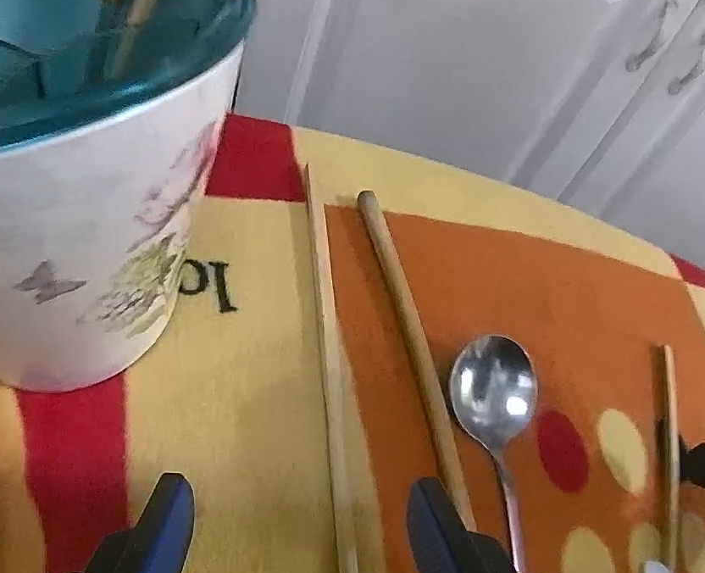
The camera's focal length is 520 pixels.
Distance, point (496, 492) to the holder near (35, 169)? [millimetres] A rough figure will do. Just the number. 177
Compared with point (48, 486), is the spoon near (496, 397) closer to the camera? no
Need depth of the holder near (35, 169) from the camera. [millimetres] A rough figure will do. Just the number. 74
